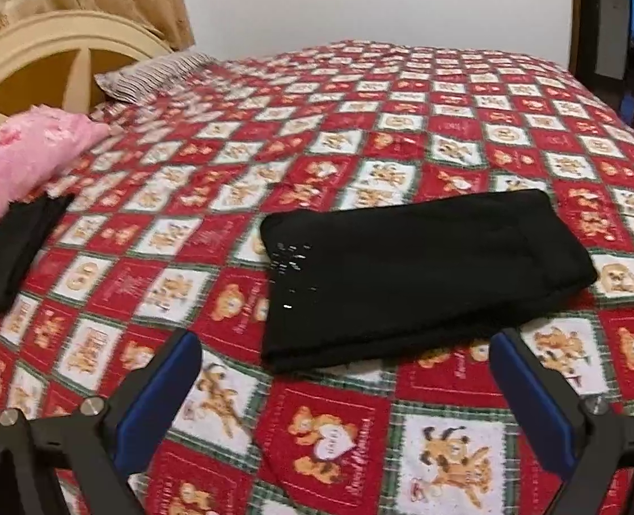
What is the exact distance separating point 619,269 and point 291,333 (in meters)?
0.341

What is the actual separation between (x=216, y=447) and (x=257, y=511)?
2.32 inches

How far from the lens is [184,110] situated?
0.885m

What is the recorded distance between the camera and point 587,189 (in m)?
0.369

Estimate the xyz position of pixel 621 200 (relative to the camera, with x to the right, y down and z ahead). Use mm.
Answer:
(423, -71, 341)

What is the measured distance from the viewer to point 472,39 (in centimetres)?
170.3

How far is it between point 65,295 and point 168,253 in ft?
0.538

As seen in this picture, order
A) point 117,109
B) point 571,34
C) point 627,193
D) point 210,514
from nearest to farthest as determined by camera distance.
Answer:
point 210,514, point 627,193, point 117,109, point 571,34

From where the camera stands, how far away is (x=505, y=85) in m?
0.698

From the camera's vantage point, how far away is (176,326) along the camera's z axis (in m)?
0.310

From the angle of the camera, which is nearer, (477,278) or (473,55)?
(477,278)

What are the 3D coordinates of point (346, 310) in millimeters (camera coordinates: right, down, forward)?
(22, 41, 264)

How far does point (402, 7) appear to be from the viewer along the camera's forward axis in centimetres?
166.7

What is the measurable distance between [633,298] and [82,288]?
622 mm

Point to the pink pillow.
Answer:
(11, 172)

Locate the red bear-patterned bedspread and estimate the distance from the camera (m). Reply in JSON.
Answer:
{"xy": [444, 447], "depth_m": 0.202}

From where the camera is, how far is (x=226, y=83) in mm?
1062

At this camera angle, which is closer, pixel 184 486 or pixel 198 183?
pixel 184 486

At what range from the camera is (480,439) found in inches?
7.83
